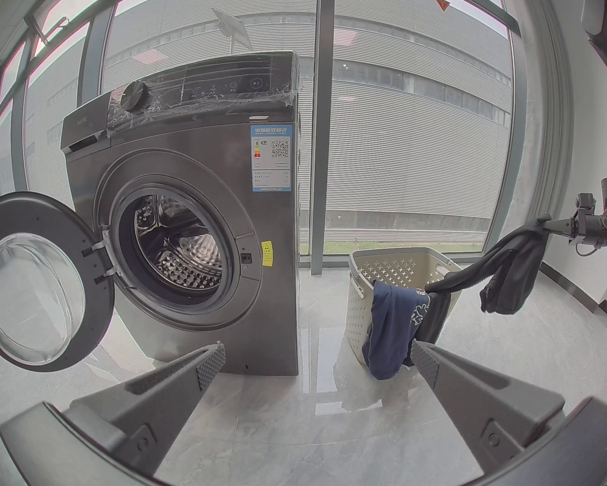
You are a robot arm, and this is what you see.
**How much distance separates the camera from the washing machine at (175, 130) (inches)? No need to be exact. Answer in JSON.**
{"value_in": 11}

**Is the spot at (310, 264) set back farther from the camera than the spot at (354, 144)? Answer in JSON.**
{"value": true}

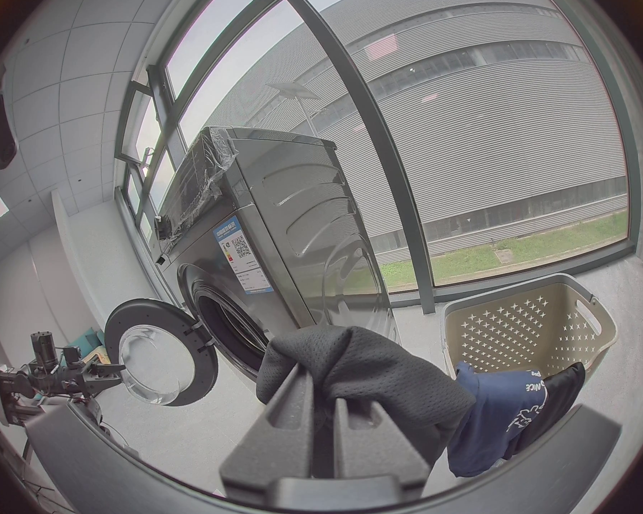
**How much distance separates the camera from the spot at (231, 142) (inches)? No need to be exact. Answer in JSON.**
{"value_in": 8}

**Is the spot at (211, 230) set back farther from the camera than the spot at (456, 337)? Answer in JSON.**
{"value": false}

